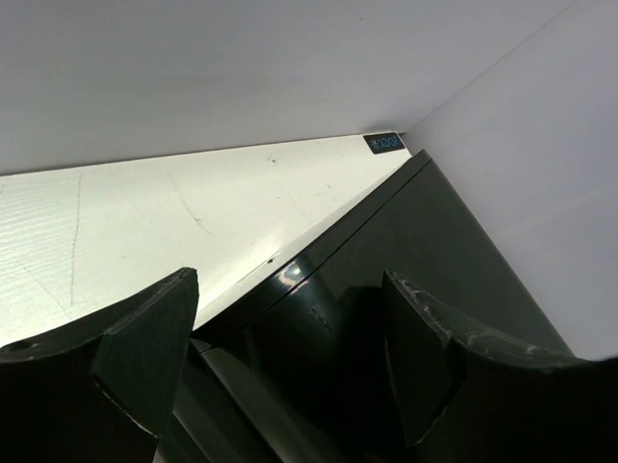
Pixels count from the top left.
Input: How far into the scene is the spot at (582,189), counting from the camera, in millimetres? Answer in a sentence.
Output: In camera coordinates, the spot at (582,189) has a depth of 582 mm.
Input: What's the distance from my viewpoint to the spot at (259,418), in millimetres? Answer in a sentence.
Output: The distance between the lens and the spot at (259,418) is 121 mm.
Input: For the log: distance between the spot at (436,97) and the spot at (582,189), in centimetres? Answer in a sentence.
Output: The distance separating the spot at (436,97) and the spot at (582,189) is roughly 25.8 cm.
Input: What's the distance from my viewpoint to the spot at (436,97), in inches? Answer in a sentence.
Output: The spot at (436,97) lies at roughly 24.6 in from the camera.
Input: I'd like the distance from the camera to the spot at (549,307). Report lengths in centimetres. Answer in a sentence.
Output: Relative to the camera, the spot at (549,307) sits at a depth of 65.3 cm.
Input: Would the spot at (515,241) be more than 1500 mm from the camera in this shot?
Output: No
